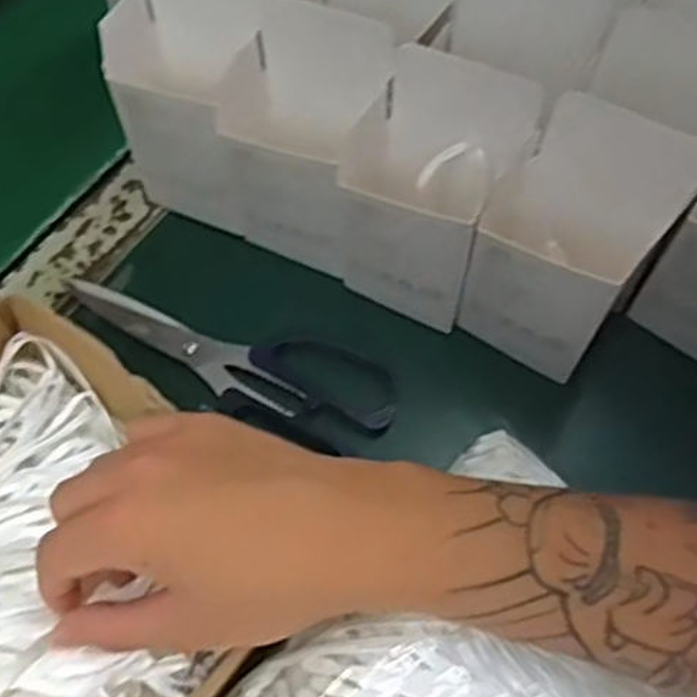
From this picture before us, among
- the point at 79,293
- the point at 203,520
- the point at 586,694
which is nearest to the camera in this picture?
the point at 203,520

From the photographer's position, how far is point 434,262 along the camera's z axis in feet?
1.31

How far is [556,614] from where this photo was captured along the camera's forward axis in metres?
0.32

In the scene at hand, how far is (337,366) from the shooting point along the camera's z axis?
0.44 meters

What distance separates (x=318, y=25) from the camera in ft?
1.18

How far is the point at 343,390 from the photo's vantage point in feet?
1.43

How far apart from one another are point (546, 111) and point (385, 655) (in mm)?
220

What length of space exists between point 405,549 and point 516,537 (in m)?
0.04

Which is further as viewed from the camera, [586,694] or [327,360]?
[327,360]

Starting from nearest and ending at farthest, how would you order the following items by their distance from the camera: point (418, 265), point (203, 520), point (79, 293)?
point (203, 520), point (418, 265), point (79, 293)

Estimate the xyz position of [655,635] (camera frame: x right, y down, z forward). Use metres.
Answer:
(0.108, 0.101, 0.323)

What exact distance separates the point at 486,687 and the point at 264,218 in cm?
24.0

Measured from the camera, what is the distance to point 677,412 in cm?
48.9

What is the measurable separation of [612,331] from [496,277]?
0.11 meters

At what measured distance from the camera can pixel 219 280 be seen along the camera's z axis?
0.48m

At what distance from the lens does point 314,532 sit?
12.61 inches

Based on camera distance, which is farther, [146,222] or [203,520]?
[146,222]

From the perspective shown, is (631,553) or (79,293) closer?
(631,553)

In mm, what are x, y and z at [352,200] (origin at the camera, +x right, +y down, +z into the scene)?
(1, -66, 379)

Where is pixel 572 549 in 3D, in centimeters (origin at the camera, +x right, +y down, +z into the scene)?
(8.0, 7.2, 32.6)

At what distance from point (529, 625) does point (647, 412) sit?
0.21 metres

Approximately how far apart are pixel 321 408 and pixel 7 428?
5.99 inches

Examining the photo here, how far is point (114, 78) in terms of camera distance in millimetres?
391
